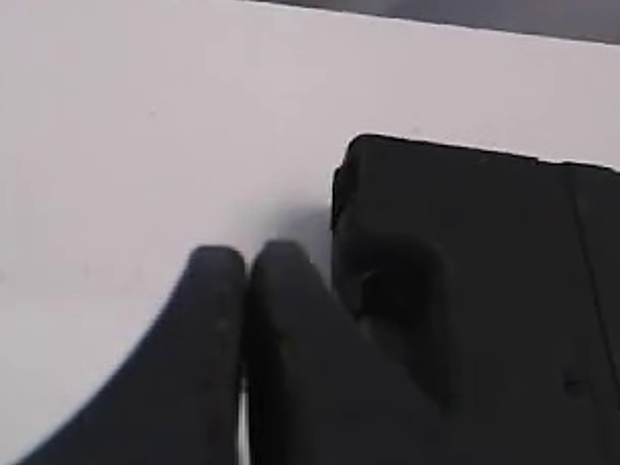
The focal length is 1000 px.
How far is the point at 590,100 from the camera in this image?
2.204ft

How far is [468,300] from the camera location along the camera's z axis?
0.455 meters

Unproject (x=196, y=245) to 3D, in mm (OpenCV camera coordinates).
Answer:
(-62, 7, 553)

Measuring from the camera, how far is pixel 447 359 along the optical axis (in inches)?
16.97

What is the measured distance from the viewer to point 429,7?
0.920 metres

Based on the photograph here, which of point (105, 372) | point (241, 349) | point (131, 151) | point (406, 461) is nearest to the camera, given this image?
point (406, 461)

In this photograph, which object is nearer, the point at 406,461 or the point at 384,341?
the point at 406,461

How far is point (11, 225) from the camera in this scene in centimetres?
53.5

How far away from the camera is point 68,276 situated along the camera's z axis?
51.5 centimetres

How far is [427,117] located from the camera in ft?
2.106

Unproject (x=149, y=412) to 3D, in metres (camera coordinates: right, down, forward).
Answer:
(-0.012, 0.014, 0.080)

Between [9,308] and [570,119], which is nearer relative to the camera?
[9,308]

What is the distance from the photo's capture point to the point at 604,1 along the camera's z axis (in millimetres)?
918

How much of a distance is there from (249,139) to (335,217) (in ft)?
0.380

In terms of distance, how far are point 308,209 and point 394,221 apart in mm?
92

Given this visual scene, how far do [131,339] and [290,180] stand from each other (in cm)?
14.4

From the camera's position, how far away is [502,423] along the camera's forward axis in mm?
410

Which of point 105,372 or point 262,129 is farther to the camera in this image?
point 262,129

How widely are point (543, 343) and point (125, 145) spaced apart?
0.272 meters

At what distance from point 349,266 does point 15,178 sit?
0.672ft

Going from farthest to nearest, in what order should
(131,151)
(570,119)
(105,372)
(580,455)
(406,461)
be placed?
(570,119) → (131,151) → (105,372) → (580,455) → (406,461)

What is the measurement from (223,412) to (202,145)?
0.524 metres

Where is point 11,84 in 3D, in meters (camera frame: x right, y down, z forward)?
(-0.190, -0.093, 0.623)
